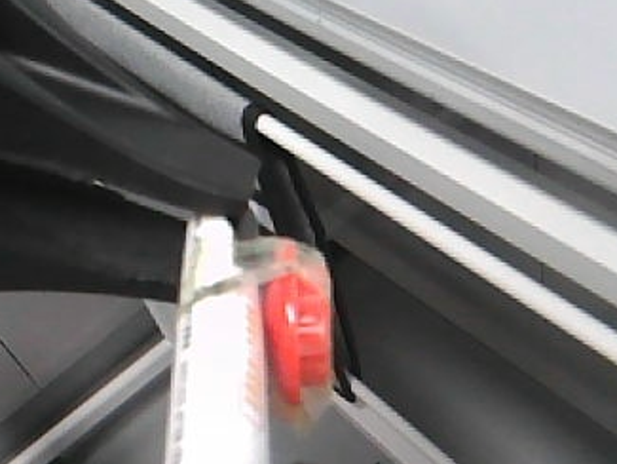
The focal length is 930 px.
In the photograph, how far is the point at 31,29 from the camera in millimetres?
184

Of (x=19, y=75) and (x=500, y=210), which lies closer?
(x=19, y=75)

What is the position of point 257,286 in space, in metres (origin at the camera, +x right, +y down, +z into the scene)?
(-0.009, 0.009, 0.160)

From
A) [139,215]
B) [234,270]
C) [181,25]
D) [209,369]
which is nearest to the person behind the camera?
[209,369]

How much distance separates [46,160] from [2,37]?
27mm

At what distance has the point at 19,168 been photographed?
0.185 m

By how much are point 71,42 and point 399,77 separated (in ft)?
0.553

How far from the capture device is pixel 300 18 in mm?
366

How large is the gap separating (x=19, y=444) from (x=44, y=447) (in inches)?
2.92

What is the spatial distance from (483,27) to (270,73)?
5.61 inches

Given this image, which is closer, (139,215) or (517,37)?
(139,215)

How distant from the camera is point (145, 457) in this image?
4.071ft

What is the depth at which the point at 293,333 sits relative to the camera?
0.152 meters

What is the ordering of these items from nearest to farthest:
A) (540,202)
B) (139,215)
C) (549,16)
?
(139,215)
(549,16)
(540,202)

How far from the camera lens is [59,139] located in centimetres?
17.5

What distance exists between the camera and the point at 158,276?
0.191 metres

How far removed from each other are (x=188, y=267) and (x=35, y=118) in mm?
41

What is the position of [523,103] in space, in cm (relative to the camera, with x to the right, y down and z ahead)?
(6.5, -3.9, 29.8)

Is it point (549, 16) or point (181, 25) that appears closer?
point (549, 16)

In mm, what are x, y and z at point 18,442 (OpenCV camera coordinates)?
(-404, 292, 1251)

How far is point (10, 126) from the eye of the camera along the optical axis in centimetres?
17.3

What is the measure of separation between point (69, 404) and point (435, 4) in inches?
42.59

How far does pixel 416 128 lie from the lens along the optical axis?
36.8cm
